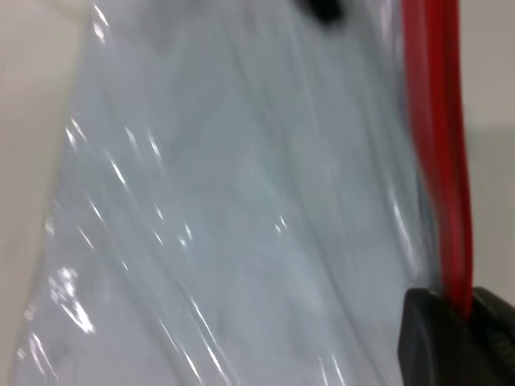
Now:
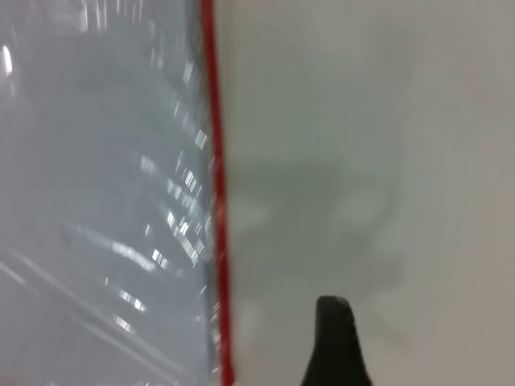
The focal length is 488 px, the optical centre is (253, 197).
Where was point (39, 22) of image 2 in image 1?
out of view
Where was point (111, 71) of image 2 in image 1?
out of view
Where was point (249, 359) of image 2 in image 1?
out of view
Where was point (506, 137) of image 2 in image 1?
out of view
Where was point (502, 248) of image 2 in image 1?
out of view
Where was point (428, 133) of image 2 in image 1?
out of view
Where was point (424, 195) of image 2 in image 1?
out of view
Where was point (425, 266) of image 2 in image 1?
out of view
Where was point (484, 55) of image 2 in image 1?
out of view
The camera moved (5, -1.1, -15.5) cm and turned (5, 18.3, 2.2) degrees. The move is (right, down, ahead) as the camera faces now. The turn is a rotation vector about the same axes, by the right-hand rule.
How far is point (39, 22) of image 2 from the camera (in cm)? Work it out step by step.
In image 1: out of view, so can't triangulate
Depth by eye ≈ 36.2 cm
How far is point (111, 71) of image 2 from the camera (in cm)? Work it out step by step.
In image 1: out of view, so can't triangulate
Depth by eye ≈ 36.9 cm
